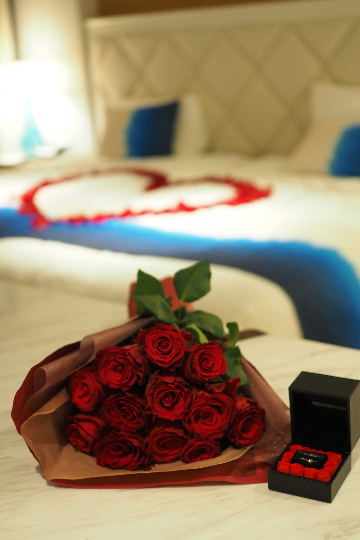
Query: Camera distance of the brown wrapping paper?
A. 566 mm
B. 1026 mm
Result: B.
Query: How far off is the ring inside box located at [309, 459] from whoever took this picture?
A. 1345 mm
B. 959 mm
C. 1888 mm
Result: B.
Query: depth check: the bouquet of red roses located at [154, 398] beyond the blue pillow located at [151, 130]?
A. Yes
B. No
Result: B.
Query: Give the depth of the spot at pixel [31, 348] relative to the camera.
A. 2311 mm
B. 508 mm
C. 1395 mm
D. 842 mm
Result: C.
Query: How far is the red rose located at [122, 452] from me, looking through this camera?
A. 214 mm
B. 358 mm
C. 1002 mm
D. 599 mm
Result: C.
